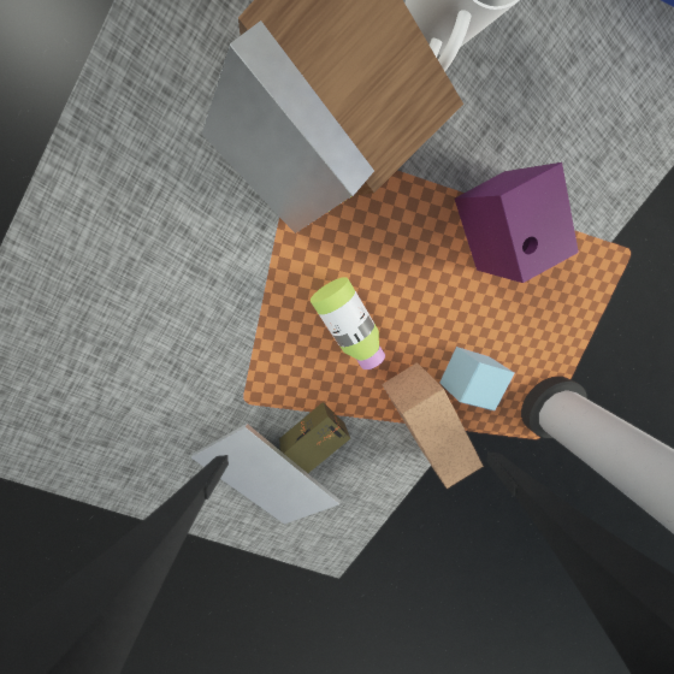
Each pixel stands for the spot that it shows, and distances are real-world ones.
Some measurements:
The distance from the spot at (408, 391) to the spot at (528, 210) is 21.2 cm.
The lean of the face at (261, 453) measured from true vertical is 68 deg.
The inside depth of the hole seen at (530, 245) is 1.2 cm.
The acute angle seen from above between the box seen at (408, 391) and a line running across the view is 60 deg.
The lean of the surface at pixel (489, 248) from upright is 0 deg.
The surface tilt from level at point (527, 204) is 0 deg.
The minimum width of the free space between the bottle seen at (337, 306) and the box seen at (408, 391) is 4.7 cm.
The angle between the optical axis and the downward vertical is 23 deg.
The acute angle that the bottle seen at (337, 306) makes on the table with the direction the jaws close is 60 deg.
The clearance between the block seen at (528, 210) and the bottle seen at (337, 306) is 13.7 cm.
